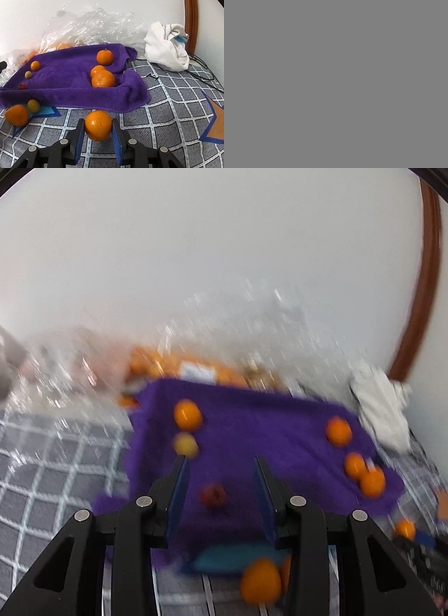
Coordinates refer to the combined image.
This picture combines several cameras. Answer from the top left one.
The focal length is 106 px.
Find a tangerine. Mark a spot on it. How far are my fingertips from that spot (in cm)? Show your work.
Where the fingertips would meet: at (99, 124), depth ≈ 12.9 cm
Tangerine: at (98, 125), depth ≈ 10.2 cm
Forward = object depth − fingertip depth = 10.2 − 12.9 = -2.7 cm
Right of the fingertips ≈ -0.1 cm
Down from the fingertips ≈ -0.6 cm
Distance = √(forward² + right² + down²) = √((-2.7)² + (-0.1)² + (-0.6)²) = 2.8 cm
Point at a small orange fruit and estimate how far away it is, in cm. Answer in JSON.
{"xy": [35, 65], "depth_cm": 29.5}
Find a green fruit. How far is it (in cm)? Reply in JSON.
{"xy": [33, 106], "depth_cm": 17.2}
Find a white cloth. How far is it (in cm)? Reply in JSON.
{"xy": [167, 47], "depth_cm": 18.7}
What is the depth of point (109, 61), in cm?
24.8
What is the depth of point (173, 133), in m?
0.111
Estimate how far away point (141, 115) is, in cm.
14.8
